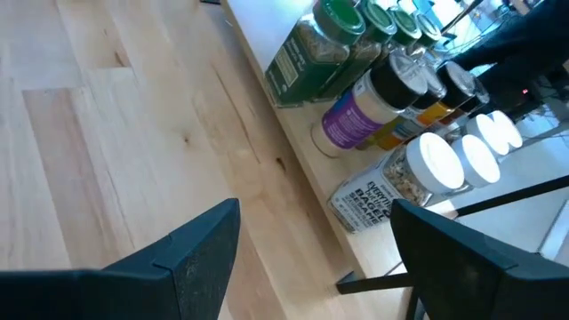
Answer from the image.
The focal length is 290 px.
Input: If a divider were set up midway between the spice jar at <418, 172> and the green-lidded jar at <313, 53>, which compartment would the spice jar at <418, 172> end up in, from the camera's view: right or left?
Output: Right
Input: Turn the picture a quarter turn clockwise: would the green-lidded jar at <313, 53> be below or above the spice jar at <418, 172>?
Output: Above
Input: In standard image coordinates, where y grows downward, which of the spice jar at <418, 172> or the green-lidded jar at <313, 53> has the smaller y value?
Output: The green-lidded jar
